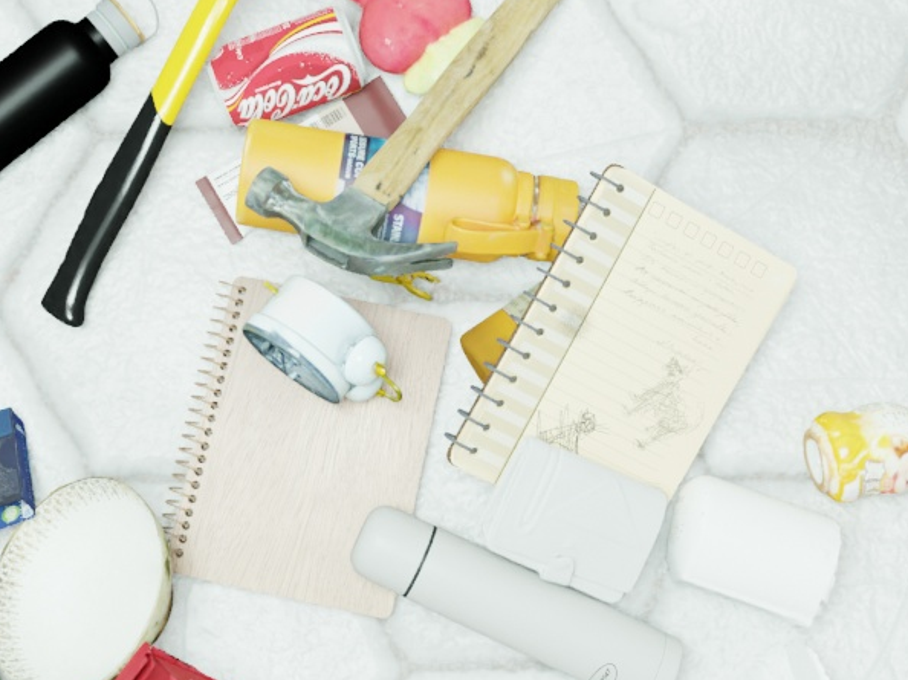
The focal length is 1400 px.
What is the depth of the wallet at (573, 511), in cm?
91.3
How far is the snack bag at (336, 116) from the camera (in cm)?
102.2
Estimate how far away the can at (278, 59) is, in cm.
100.8
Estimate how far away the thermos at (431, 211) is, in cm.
97.2
